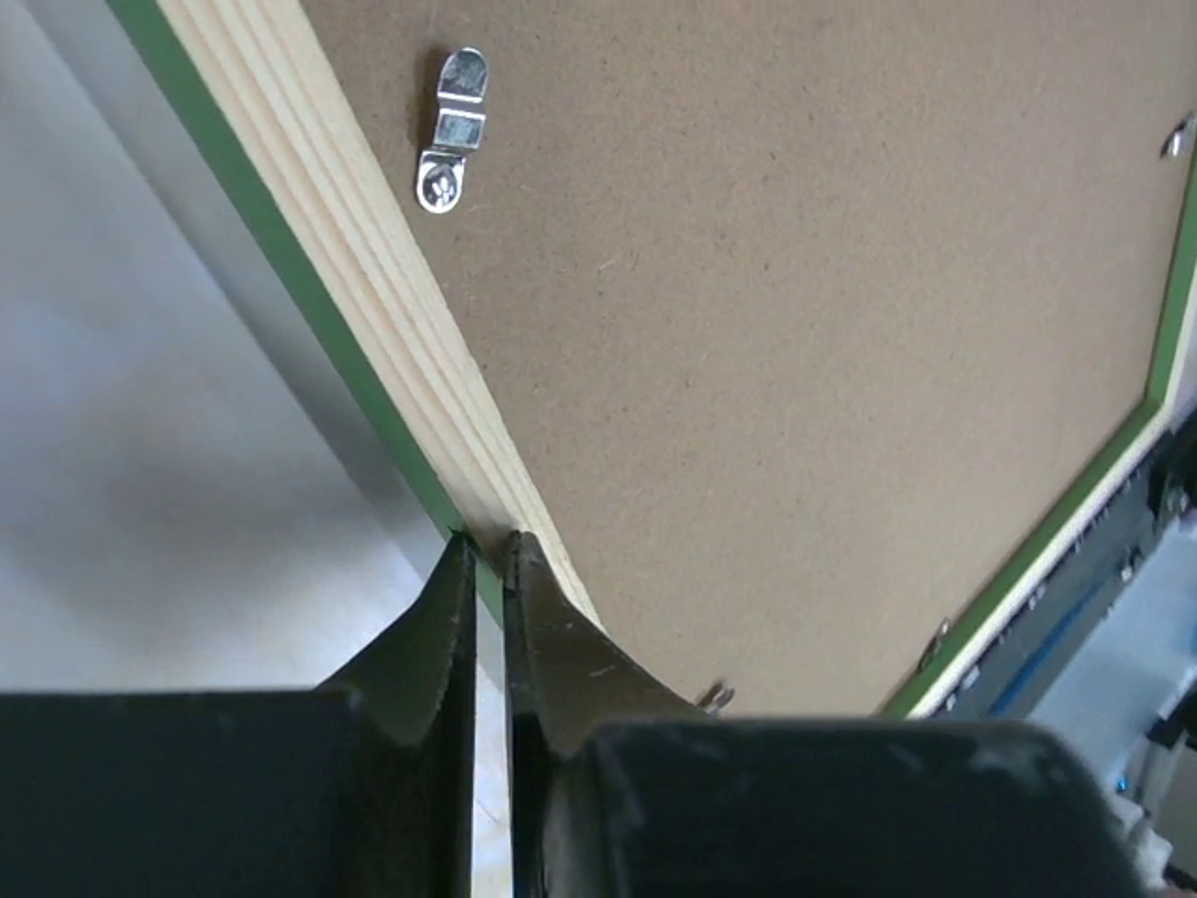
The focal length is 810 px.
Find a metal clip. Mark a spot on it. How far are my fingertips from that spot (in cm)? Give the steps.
Where the fingertips would meet: pixel (494, 554), depth ≈ 14.9 cm
Metal clip: pixel (461, 83), depth ≈ 12.3 cm
Forward = object depth − fingertip depth = 12.3 − 14.9 = -2.6 cm
Right of the fingertips ≈ -0.5 cm
Down from the fingertips ≈ -7.5 cm
Total distance = √(forward² + right² + down²) = √((-2.6)² + (-0.5)² + (-7.5)²) = 8.0 cm
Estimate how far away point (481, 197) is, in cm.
13.5
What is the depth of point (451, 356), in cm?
13.2
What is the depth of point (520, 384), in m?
0.156
